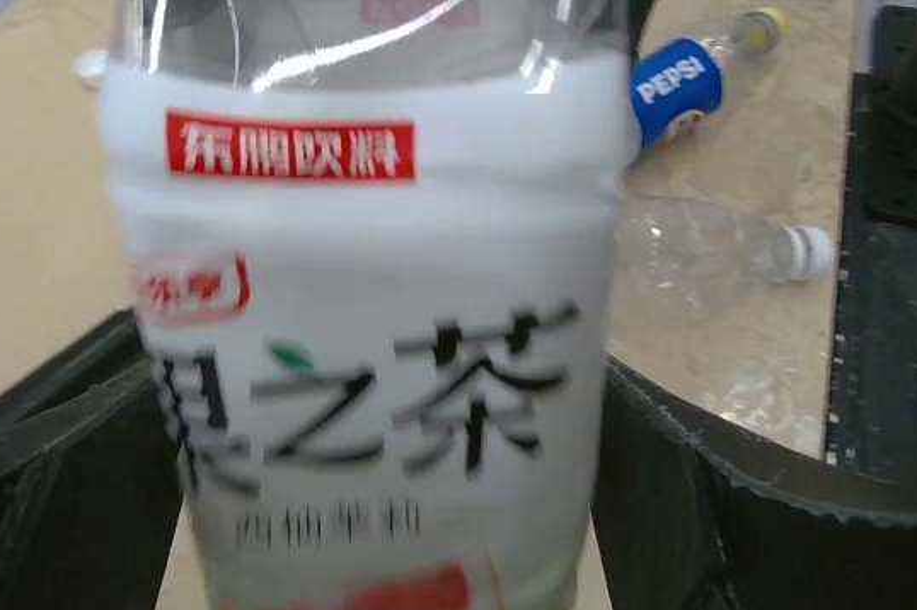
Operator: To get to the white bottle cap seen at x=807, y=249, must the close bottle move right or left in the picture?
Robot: Right.
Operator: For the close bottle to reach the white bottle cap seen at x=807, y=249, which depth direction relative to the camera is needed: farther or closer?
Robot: Farther.
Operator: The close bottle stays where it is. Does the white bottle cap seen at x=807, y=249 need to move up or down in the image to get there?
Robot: Down.
